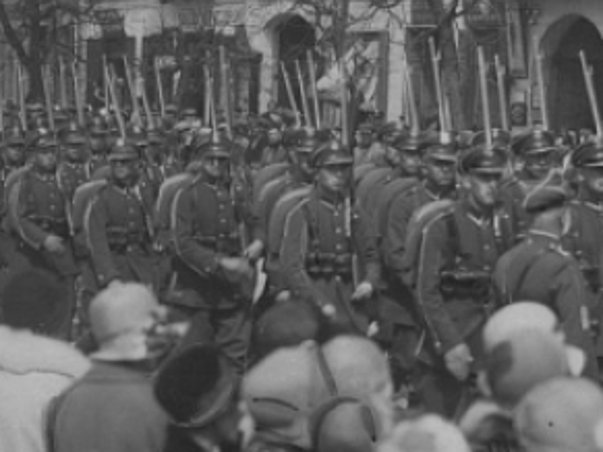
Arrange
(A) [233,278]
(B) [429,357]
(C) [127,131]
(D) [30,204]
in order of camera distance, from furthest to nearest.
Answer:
(C) [127,131], (D) [30,204], (A) [233,278], (B) [429,357]

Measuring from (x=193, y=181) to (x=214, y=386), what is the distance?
8.35 m

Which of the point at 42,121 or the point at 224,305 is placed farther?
the point at 42,121

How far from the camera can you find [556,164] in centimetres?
1280

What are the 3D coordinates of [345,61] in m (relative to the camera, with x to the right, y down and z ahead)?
(0.61, -2.35, 25.49)

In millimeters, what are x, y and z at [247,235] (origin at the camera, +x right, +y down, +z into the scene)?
(-439, 76, 14435)

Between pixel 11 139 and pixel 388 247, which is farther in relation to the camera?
pixel 11 139

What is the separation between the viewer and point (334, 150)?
11891 millimetres

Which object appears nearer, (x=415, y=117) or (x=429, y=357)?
(x=429, y=357)

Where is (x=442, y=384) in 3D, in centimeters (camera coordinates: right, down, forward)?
(79, 89, 997)

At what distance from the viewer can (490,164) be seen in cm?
1005

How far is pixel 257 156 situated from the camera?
19.3 m

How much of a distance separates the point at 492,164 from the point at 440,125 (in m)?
10.4

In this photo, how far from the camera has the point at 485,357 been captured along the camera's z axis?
5.58 metres

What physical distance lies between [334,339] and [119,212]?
9332mm

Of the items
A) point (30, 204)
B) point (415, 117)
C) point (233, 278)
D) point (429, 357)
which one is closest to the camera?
point (429, 357)

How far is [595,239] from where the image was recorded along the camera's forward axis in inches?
449

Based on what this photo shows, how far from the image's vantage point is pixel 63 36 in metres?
33.5

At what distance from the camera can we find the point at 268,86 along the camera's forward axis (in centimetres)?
3071

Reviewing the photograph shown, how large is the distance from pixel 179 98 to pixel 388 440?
25353mm

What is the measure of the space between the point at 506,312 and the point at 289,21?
2527 cm

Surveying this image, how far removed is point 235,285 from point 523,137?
8.41 ft

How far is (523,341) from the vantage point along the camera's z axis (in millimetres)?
5423
